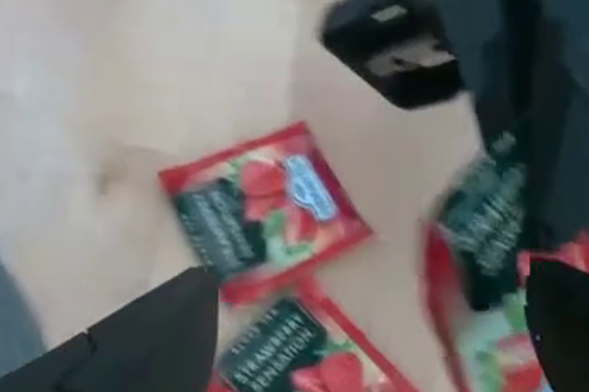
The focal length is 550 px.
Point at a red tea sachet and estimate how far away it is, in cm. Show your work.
Position in the image: (263, 201)
Opposite edges: (229, 148), (301, 272)
Apparent span = √((301 - 229)² + (272 - 148)²) = 143 px
Real span ≈ 6.4 cm
Distance = focal length × real span / apparent span = 550 × 6.4 / 143 = 24.6 cm
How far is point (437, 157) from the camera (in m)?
0.288
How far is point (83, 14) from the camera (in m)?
0.254
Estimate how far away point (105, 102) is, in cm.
23.8
